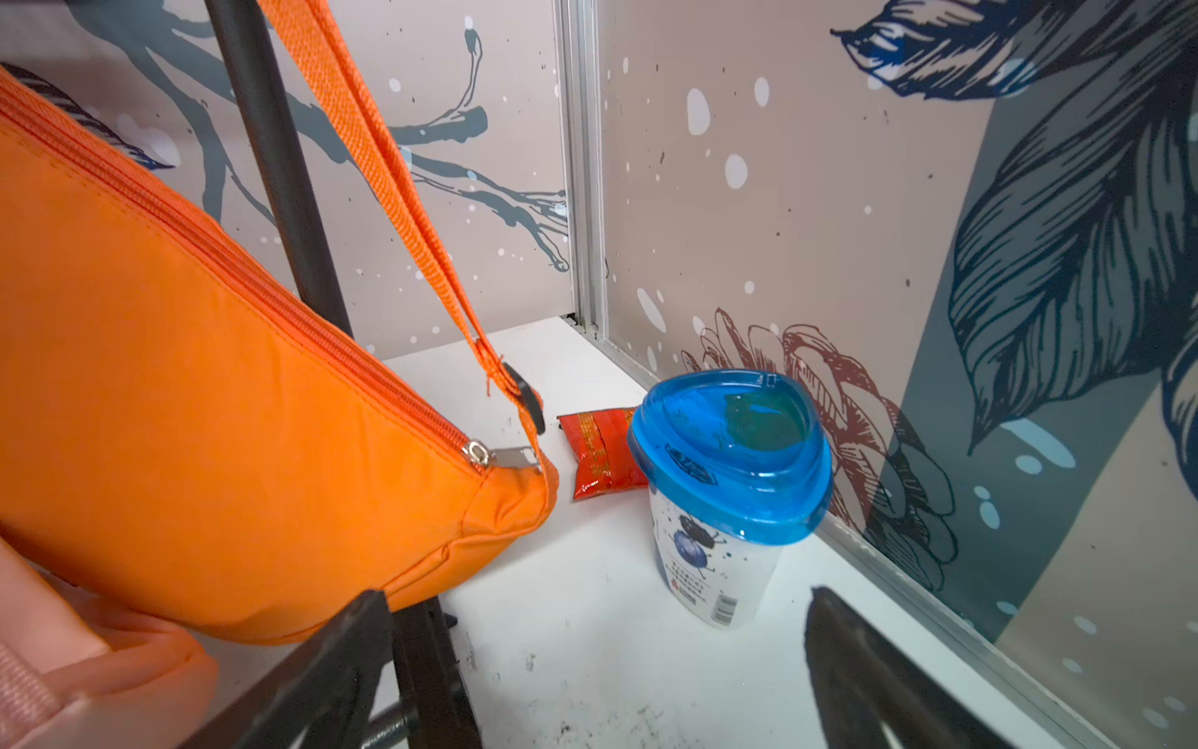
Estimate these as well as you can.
<question>will need to grip the blue-lidded cup, how wide is it
A: 5 centimetres B: 9 centimetres C: 16 centimetres</question>
<answer>B</answer>
